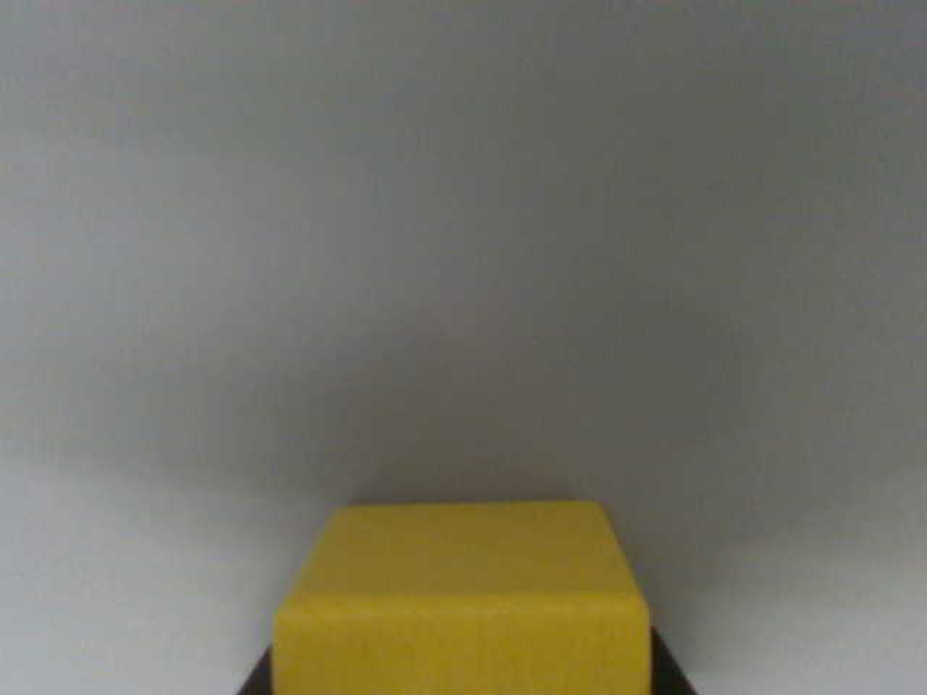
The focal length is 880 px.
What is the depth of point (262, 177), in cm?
13.5
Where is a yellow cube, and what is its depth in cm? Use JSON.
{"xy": [507, 597], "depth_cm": 10.2}
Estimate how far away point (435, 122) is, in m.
0.134
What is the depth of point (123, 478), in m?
0.141
